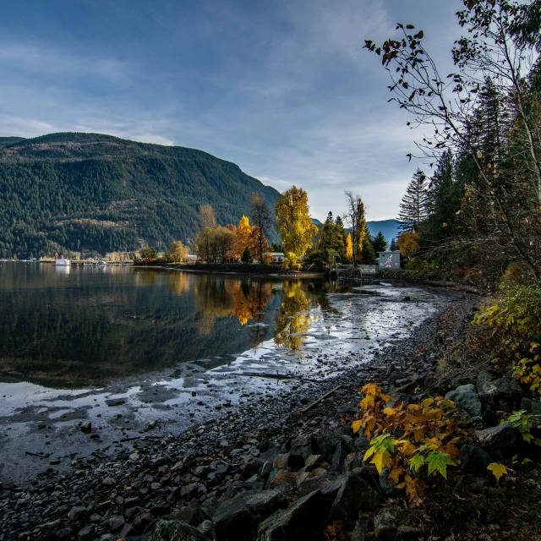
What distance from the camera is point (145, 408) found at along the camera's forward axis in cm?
924

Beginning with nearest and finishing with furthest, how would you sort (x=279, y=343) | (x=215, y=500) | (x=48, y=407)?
1. (x=215, y=500)
2. (x=48, y=407)
3. (x=279, y=343)

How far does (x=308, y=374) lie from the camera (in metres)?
11.9

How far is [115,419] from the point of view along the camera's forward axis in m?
8.58

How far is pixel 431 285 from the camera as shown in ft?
159

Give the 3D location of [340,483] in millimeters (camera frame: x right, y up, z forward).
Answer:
(767, -2347, 3982)

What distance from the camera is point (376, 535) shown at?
3201 mm

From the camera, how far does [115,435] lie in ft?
25.2

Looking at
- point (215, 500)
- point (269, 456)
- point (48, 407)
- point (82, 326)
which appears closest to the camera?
point (215, 500)

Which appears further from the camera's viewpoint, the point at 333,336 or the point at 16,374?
the point at 333,336

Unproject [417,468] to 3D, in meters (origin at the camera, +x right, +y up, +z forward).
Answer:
(1.26, -1.70, 3.10)

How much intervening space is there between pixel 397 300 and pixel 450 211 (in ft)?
44.3

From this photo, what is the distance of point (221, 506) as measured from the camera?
450 centimetres

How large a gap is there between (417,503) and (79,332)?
19138 mm

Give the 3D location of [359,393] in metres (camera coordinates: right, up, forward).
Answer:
(2.31, -3.19, 9.40)

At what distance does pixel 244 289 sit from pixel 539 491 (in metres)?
42.0

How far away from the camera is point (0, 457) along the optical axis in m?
6.88

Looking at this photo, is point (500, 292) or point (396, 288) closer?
point (500, 292)

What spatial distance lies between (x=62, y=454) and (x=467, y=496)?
7003 mm

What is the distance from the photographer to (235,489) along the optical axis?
5.20 meters

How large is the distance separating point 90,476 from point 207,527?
325cm

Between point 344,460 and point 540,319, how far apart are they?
433 centimetres

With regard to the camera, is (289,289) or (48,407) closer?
(48,407)
